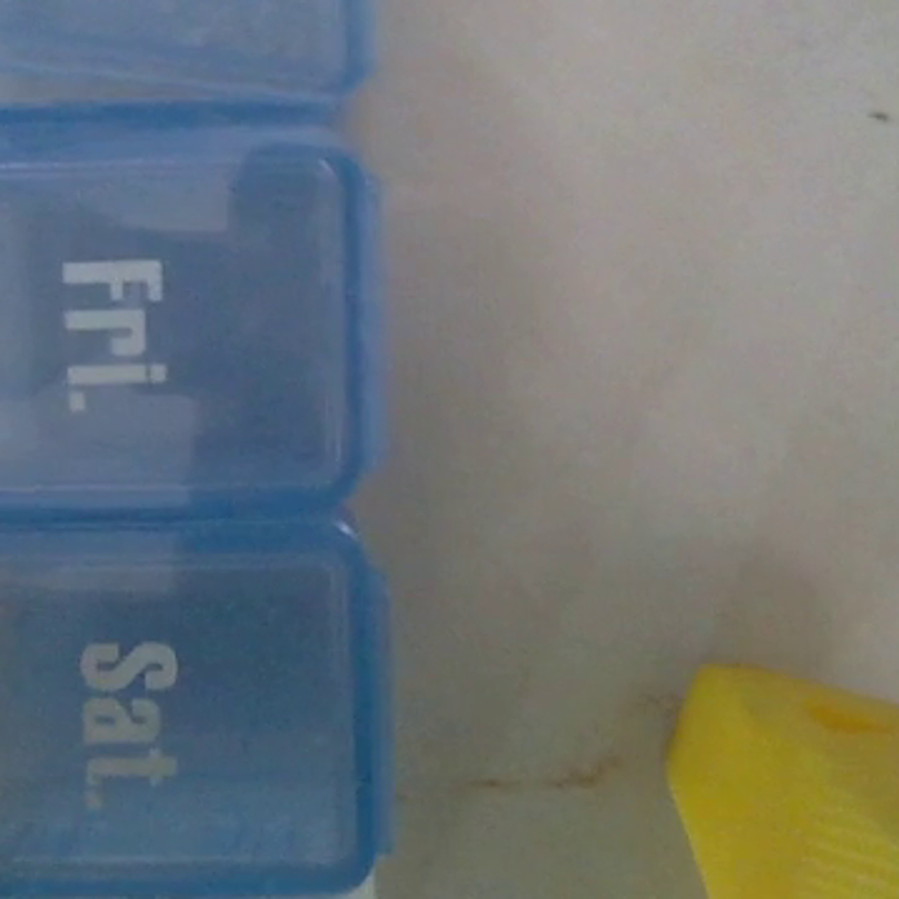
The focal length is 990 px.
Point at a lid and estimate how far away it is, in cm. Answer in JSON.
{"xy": [101, 714], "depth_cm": 7.1}
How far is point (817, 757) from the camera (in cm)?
7.2
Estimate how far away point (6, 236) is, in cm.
7.0
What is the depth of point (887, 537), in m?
0.091
